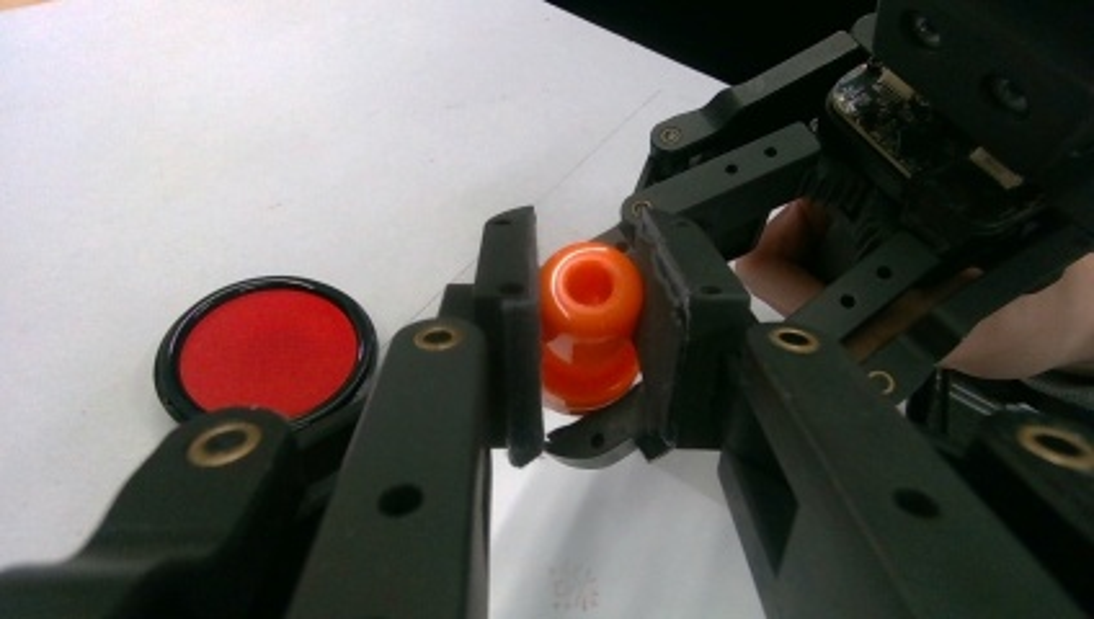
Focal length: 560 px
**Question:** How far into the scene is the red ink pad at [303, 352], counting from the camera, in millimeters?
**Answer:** 191

